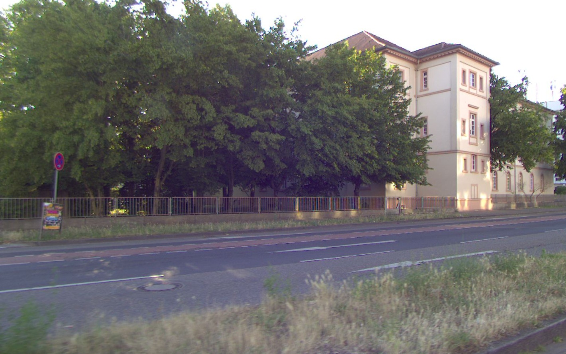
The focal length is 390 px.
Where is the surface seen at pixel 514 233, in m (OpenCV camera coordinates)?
(7.93, 1.85, 13.12)

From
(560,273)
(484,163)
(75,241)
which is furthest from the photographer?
(484,163)

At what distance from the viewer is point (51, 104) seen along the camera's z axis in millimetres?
16551

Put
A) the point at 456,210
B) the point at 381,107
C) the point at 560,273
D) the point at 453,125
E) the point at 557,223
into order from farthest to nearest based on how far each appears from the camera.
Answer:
the point at 453,125, the point at 456,210, the point at 381,107, the point at 557,223, the point at 560,273

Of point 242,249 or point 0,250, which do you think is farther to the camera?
point 0,250

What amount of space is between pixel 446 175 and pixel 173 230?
24.3 meters

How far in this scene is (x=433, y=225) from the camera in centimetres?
1689

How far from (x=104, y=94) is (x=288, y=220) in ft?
36.8

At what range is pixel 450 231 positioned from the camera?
14.4m

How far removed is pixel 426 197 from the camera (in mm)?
33219

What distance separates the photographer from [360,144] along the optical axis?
20493 mm

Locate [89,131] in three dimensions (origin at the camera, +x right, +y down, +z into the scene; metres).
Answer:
(-7.40, -1.68, 15.31)

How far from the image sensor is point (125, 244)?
11.9 m

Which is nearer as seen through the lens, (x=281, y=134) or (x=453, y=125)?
(x=281, y=134)

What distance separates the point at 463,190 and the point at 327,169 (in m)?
15.7

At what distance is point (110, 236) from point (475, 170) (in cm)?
3003

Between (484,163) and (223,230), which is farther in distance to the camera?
(484,163)

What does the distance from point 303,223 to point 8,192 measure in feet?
43.3

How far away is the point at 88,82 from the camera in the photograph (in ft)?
57.7

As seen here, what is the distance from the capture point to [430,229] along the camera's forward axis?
1475 centimetres

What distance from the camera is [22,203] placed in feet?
59.3

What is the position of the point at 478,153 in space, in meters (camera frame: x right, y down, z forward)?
(17.19, -1.93, 33.88)

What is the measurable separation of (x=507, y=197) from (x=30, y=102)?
38865mm
